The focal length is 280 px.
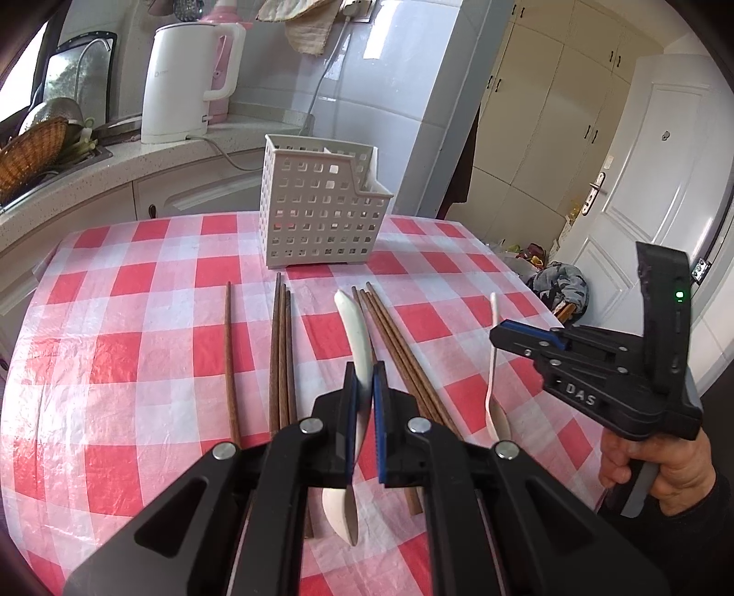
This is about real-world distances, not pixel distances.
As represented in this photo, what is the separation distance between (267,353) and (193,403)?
8.3 centimetres

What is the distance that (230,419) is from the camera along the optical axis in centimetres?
18.5

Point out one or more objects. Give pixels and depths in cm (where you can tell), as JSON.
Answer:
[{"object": "checked tablecloth", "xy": [138, 349], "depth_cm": 19.9}, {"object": "white perforated utensil basket", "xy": [321, 206], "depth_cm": 30.0}, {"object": "white door", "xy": [642, 184]}, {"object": "cream spoon", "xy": [356, 330], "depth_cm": 11.9}, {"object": "white kettle", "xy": [188, 78]}]

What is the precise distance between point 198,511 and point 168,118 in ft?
1.960

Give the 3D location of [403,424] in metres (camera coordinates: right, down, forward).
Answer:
(0.011, 0.036, 0.078)

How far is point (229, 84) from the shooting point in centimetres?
37.6

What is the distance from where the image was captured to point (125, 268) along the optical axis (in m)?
0.259

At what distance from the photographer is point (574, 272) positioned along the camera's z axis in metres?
1.099

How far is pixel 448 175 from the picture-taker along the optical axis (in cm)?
73.9

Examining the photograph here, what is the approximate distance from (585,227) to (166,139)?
6.045ft

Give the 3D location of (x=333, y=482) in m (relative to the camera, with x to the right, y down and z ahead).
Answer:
(-0.008, 0.046, 0.062)

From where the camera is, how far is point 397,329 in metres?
0.308

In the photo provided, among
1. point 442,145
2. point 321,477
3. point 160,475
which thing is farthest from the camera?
point 442,145

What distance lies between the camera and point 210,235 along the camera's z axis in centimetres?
35.1

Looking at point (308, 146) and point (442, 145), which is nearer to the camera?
point (308, 146)

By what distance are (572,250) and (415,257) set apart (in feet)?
4.744

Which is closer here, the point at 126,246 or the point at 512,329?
the point at 512,329

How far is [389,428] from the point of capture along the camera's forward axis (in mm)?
75
